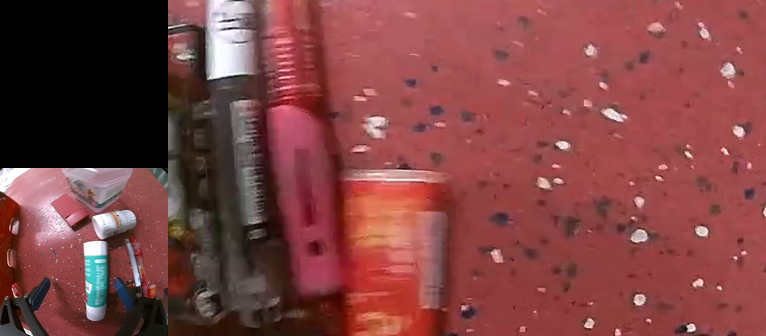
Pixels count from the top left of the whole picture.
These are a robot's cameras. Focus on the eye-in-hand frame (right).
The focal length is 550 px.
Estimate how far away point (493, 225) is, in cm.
11.2
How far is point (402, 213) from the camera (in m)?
0.104
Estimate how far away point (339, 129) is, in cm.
10.9
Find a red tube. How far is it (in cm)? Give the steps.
Location: (395, 324)
Edges: (343, 335), (443, 335)
Size in the image = 443 - 343 = 100 px
Actual size: about 2.1 cm
Distance from the camera = focal length * actual size / size in the image = 550 * 2.1 / 100 = 11.6 cm
